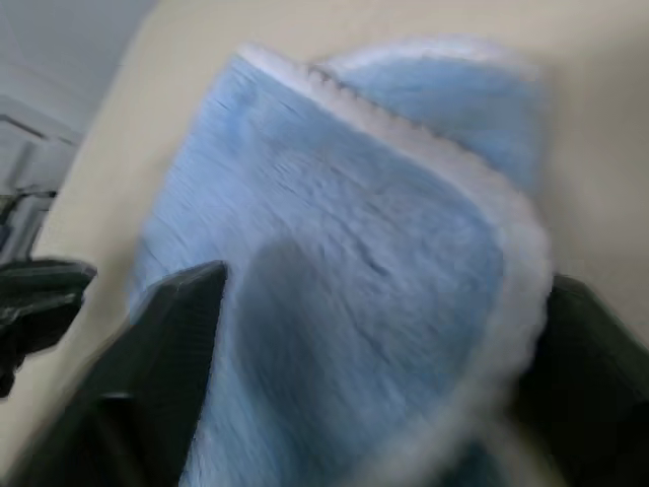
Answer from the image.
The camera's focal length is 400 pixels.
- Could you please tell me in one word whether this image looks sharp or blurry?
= Blurry
- Where along the depth axis is the towel seen at (345, 294), counting from the camera, in cm? Leave out the unit.
= 8.8
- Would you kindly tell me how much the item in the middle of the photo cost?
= Sorry, the photo can't show that.
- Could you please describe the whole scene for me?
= A fuzzy light blue cloth with a whitish stitched edge lies folded on a pale cream surface. Dark gripper parts appear on either side of it near the bottom of the view. Some indistinct grey and dark items can be seen at the left, beyond the edge of the surface.
